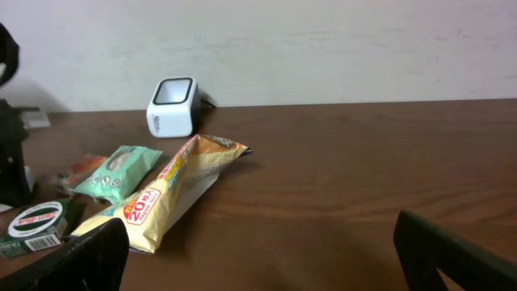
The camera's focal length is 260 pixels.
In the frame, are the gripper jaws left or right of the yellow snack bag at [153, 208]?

Right.

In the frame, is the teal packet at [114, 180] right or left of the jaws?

Left.

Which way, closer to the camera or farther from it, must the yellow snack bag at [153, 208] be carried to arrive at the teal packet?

Farther.

